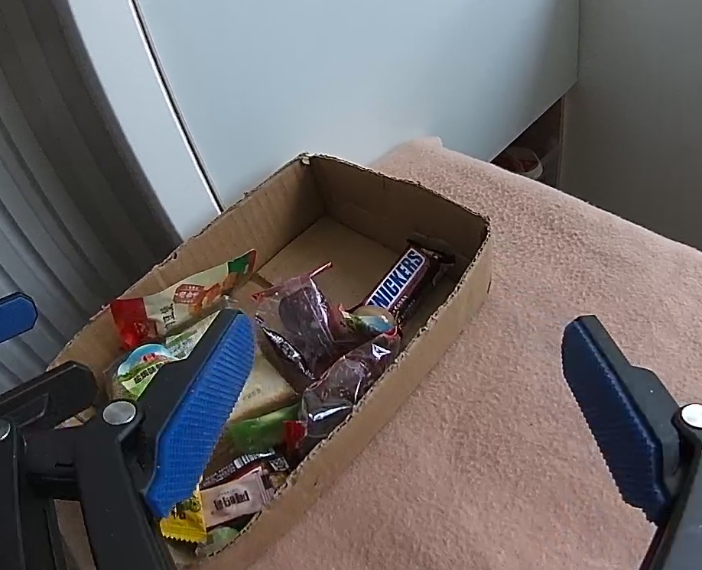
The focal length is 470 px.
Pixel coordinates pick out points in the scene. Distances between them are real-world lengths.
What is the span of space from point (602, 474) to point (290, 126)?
1.057 ft

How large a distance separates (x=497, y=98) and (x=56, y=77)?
0.49 m

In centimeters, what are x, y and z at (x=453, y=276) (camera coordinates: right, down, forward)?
(6.7, -0.5, 30.8)

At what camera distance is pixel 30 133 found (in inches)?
12.61

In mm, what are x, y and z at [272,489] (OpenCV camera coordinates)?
(-41, 105, 221)

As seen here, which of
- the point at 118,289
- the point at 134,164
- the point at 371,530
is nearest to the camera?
the point at 371,530

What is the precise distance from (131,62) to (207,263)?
14.4 centimetres

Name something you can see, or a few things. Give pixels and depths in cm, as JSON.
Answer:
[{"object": "open brown cardboard box", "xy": [463, 280], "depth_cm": 23.6}]

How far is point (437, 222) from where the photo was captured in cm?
29.6

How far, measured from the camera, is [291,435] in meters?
0.22

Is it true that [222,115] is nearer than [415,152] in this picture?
Yes

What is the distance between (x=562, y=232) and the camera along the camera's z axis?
317 millimetres

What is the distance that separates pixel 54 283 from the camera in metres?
0.40

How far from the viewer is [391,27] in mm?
365

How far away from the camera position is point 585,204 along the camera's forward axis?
0.33m

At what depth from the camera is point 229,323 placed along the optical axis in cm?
11.2

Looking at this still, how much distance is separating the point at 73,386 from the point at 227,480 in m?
0.11

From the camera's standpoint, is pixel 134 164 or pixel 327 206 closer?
pixel 134 164
